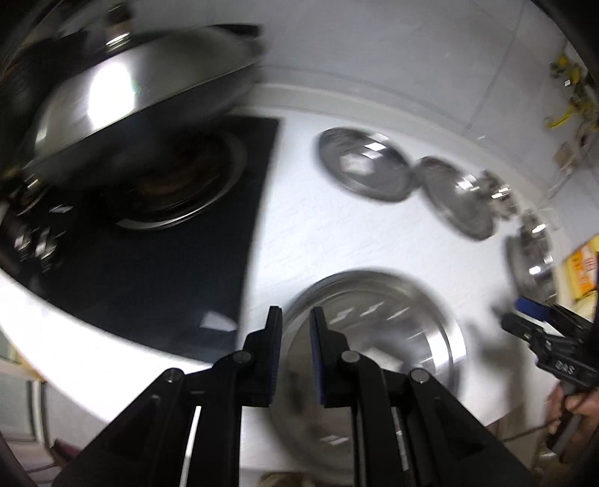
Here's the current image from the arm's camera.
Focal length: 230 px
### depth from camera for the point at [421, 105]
0.322 metres

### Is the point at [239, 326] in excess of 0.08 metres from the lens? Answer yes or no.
yes

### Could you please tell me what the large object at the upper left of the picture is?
A large metal pan

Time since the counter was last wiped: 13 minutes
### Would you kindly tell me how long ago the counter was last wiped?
The counter was last wiped 13 minutes ago.

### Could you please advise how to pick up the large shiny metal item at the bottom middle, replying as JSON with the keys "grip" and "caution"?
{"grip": "Grasp it firmly by the rim", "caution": "Lift slowly, as the smooth metal may slip"}

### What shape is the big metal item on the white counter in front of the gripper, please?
It is round.

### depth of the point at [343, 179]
0.254 metres

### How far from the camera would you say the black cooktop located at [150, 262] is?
0.189 metres

